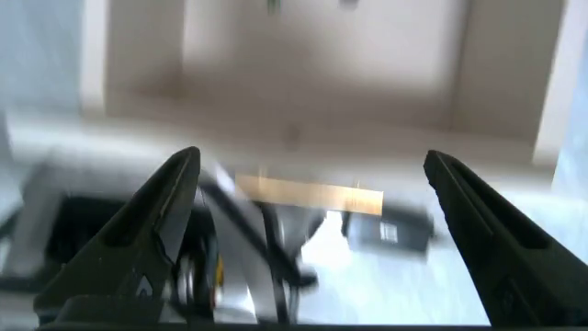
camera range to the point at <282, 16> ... 0.320 metres.
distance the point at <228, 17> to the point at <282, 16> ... 0.059 metres.
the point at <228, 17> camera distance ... 0.322 metres.
